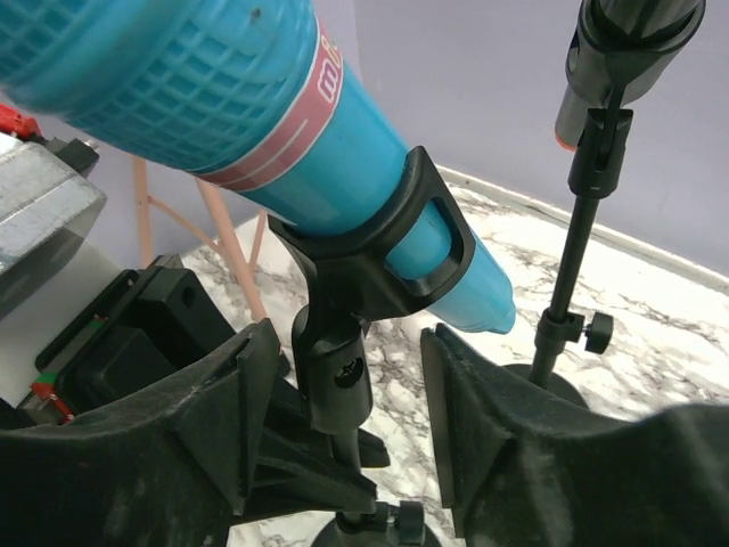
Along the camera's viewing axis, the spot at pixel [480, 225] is 62.6 cm out.
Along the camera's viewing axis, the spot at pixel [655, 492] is 3.3 cm out.
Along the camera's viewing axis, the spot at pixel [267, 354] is 12.7 cm out.
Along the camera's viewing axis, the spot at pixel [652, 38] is 17.3 cm out.
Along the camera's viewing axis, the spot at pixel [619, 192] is 56.3 cm out.
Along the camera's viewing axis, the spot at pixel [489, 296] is 15.6 cm out.
